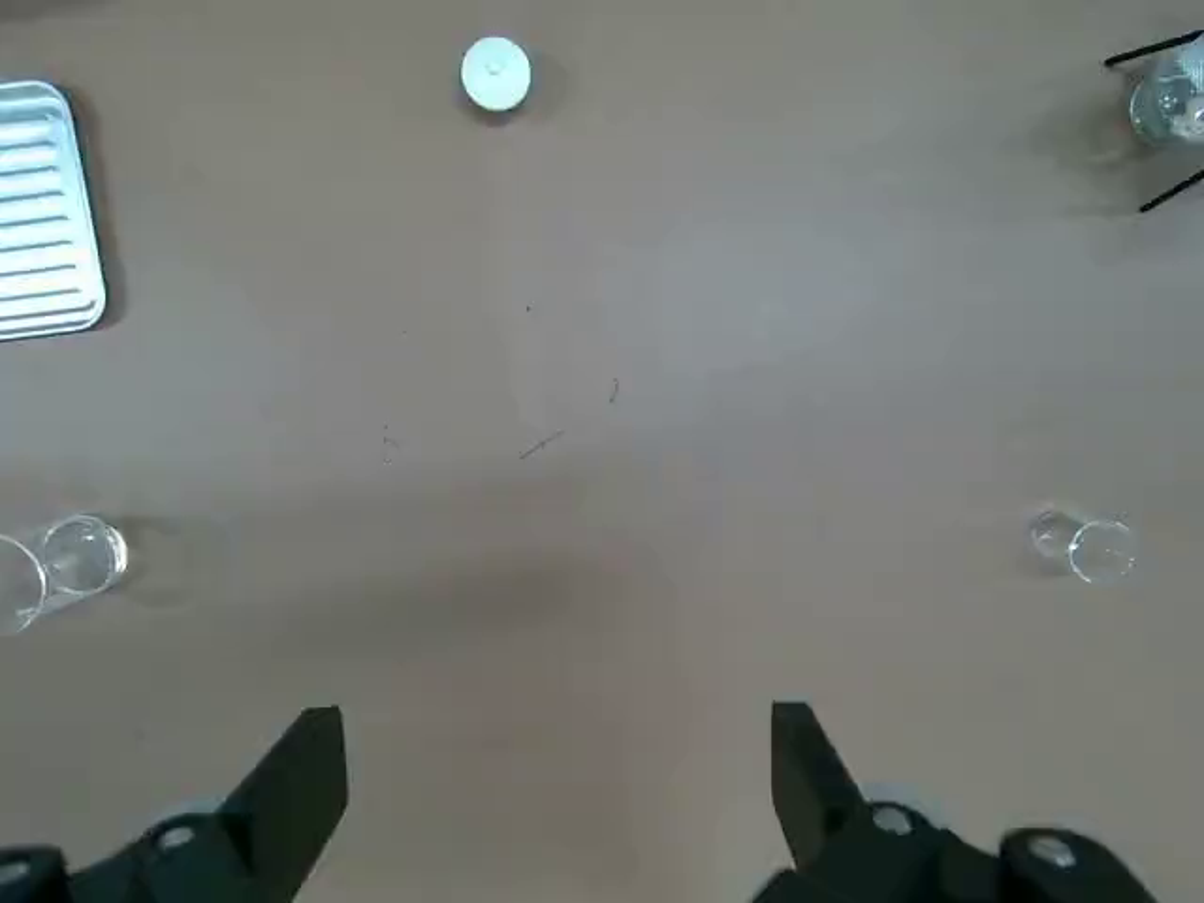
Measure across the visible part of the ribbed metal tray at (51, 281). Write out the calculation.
True size ≈ 19.6 cm
Edge pixels: (52, 87), (52, 333)
Size in pixels = 333 - 87 = 246 px
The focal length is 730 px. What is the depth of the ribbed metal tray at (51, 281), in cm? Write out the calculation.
Depth = focal length · true size / size in pixels = 730 · 19.6 / 246 = 58.2 cm
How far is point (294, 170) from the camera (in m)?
0.59
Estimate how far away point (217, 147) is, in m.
0.59
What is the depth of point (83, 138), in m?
0.59
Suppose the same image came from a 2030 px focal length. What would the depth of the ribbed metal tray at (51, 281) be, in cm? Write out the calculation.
Depth = focal length · true size / size in pixels = 2030 · 19.6 / 246 = 161.7 cm
